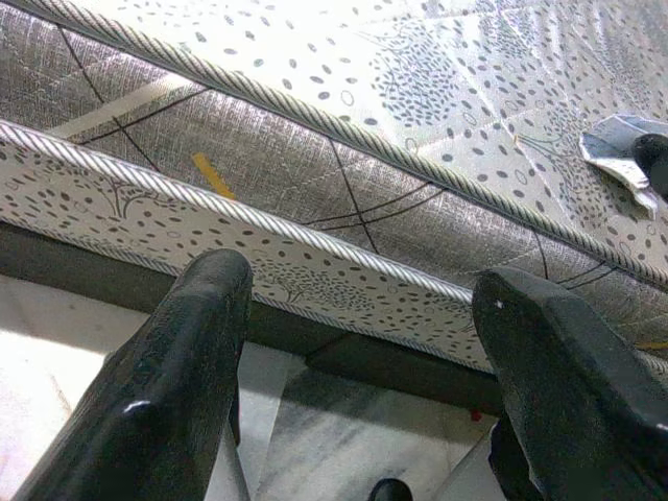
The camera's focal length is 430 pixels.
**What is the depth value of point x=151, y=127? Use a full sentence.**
The distance from the camera to point x=151, y=127 is 224 millimetres.

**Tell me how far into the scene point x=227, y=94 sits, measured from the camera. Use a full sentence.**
Point x=227, y=94 is at a depth of 222 millimetres.

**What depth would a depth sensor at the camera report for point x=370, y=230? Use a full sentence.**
The depth at point x=370, y=230 is 263 millimetres.

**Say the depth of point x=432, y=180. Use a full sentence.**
Point x=432, y=180 lies at roughly 253 millimetres from the camera.

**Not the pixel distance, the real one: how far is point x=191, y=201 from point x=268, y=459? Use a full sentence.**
The straight-line distance between point x=191, y=201 and point x=268, y=459 is 433 millimetres.

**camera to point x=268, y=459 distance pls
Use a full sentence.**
The range from the camera to point x=268, y=459 is 556 millimetres.

